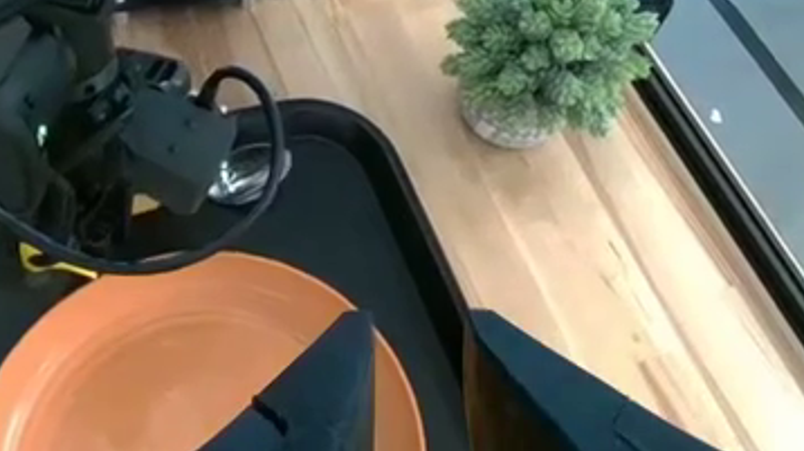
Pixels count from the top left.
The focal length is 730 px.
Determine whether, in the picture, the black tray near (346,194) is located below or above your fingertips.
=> Above.
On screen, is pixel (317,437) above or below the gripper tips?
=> Below.
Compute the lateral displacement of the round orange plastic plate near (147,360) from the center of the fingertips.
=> Left: 14.1cm.
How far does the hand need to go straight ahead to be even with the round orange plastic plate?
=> Around 29.1cm.
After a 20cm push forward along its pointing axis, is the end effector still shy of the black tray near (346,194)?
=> Yes.
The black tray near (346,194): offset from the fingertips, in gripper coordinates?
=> Left: 2.0cm, down: 12.0cm and forward: 41.7cm.
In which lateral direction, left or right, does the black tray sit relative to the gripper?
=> Left.
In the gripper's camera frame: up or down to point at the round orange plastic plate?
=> Down.
